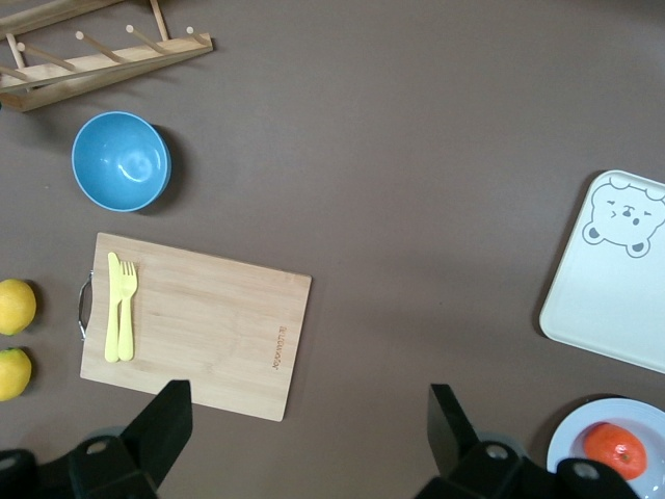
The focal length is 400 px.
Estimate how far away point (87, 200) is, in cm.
61.1
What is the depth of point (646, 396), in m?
0.631
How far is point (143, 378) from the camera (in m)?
0.634
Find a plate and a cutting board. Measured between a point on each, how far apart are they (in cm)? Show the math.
Plate: at (640, 418), depth ≈ 62.0 cm
Cutting board: at (218, 321), depth ≈ 61.6 cm
Difference in the image plane ≈ 66.9 cm
Depth difference = 62.0 − 61.6 = 0.4 cm
Distance = √(difference in the image plane² + depth difference²) = √(66.9² + 0.4²) = 66.9 cm
